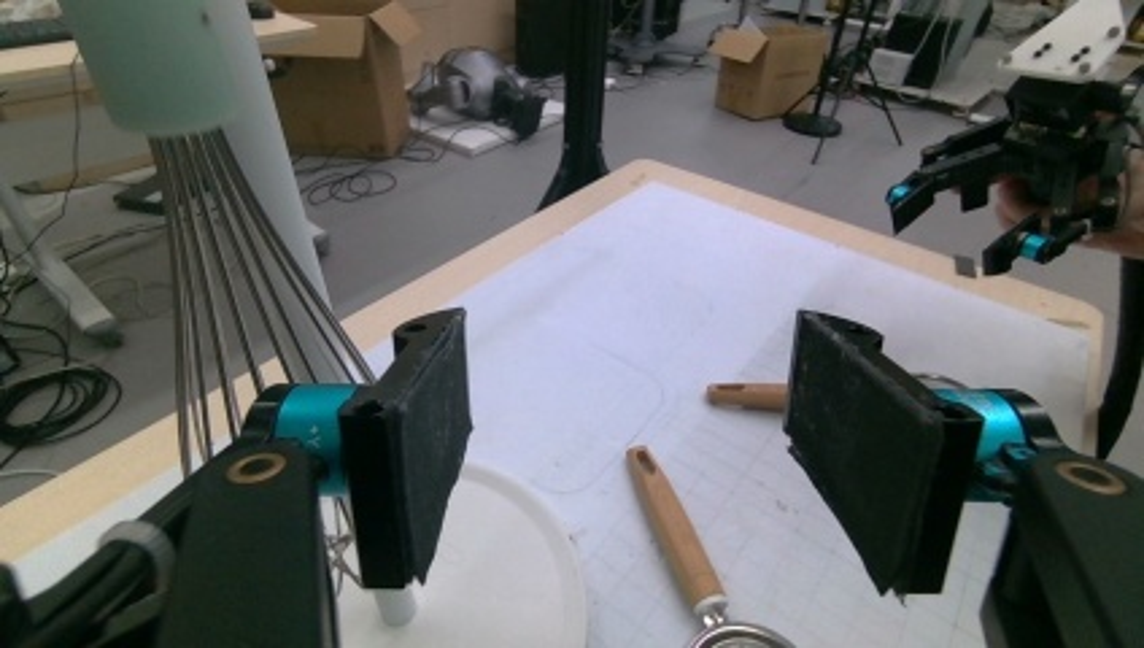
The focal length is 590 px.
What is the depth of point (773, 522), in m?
0.389
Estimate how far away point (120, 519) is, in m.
0.372
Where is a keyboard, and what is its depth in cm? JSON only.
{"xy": [41, 31], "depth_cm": 123.5}
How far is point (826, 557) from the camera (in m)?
0.369
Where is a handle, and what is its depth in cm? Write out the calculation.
Pixel: (678, 535)
Edges: (632, 448), (709, 602)
Size in the image = sqrt((709 - 632)^2 + (602 - 448)^2) = 172 px
Actual size ≈ 11.4 cm
Depth = focal length * actual size / size in the image = 590 * 11.4 / 172 = 39.1 cm
